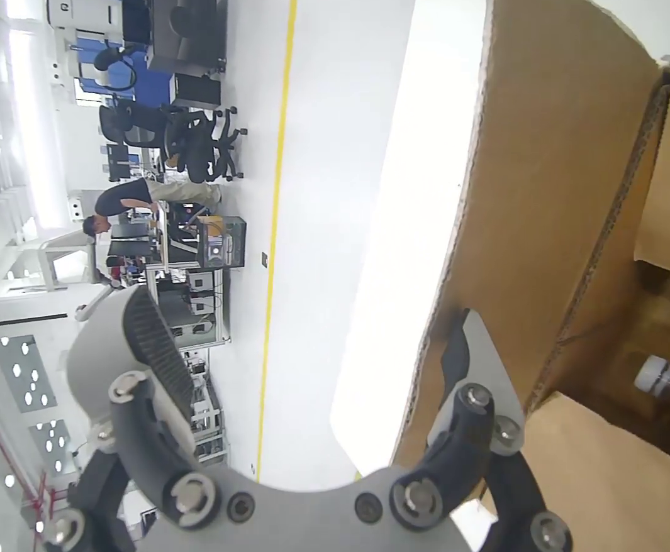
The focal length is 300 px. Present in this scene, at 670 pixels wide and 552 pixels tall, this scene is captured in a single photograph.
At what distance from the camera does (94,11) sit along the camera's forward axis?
244.5 centimetres

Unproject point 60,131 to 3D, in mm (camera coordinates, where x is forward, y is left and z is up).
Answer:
(4275, 4303, 2299)

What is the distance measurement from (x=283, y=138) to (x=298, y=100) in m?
0.276

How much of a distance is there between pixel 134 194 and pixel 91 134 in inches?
104.41

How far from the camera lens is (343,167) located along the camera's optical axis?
1620mm

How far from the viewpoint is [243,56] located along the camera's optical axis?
256.6cm

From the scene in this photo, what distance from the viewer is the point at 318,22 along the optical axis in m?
1.684

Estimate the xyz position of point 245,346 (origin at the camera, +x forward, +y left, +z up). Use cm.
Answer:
(320.9, 98.2, -77.2)

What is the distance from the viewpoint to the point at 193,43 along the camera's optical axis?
8.995 feet

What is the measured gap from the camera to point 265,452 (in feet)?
9.875

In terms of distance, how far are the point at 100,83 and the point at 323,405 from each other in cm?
356.0

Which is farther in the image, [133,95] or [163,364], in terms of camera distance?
[133,95]

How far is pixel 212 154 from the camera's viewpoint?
2.853m

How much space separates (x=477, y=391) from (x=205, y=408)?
525.7 centimetres

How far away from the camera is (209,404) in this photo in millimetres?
4496

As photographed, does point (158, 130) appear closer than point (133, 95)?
Yes

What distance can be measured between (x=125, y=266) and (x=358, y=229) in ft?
9.609

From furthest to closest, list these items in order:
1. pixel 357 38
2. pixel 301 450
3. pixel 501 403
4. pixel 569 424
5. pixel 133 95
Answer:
pixel 133 95
pixel 301 450
pixel 357 38
pixel 569 424
pixel 501 403

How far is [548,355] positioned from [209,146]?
3204 mm

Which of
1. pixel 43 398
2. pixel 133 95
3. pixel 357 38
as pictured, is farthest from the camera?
pixel 43 398

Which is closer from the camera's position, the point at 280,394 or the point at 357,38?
the point at 357,38

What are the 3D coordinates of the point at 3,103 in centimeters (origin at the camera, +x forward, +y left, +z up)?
(402.6, 517.6, 276.1)

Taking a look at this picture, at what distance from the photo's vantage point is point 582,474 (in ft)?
0.581
